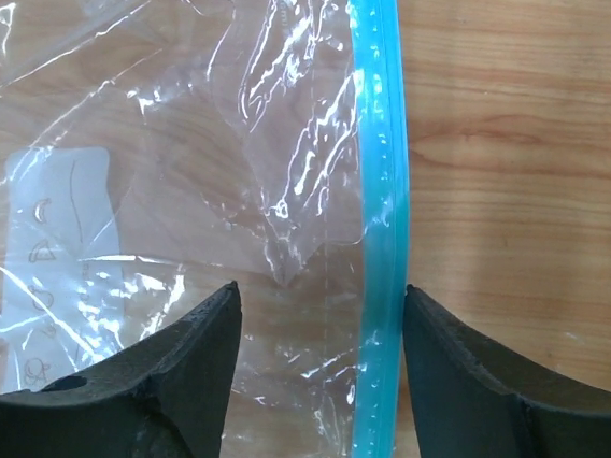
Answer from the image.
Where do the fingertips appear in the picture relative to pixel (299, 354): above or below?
Above.
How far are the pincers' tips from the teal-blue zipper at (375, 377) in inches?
1.4 inches.
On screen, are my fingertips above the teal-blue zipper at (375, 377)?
Yes.
